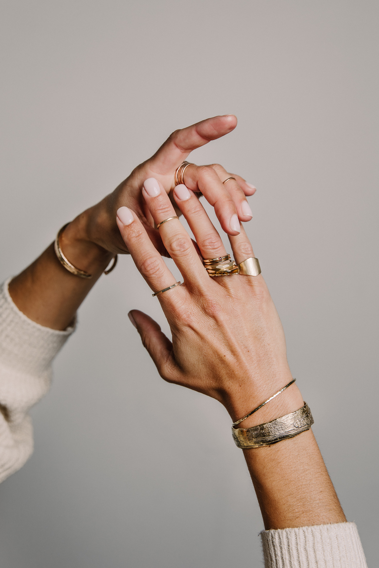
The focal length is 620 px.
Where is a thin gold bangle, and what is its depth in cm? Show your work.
Position in the image: (264, 403)
Edges: (232, 426), (295, 379)
Size in the image = √((295 - 232)² + (426 - 379)²) = 79 px
True size ≈ 5.6 cm
Distance = focal length × true size / size in the image = 620 × 5.6 / 79 = 43.9 cm
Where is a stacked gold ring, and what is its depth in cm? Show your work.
Position in the image: (220, 266)
Edges: (204, 265), (238, 268)
Size in the image = √((238 - 204)² + (268 - 265)²) = 34 px
True size ≈ 2.7 cm
Distance = focal length × true size / size in the image = 620 × 2.7 / 34 = 49.2 cm
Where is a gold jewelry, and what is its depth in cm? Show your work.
Position in the image: (274, 429)
Edges: (235, 442), (312, 417)
Size in the image = √((312 - 235)² + (442 - 417)²) = 81 px
True size ≈ 5.6 cm
Distance = focal length × true size / size in the image = 620 × 5.6 / 81 = 42.9 cm
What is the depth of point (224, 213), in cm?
48.3
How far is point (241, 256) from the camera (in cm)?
49.0
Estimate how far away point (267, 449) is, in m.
0.425
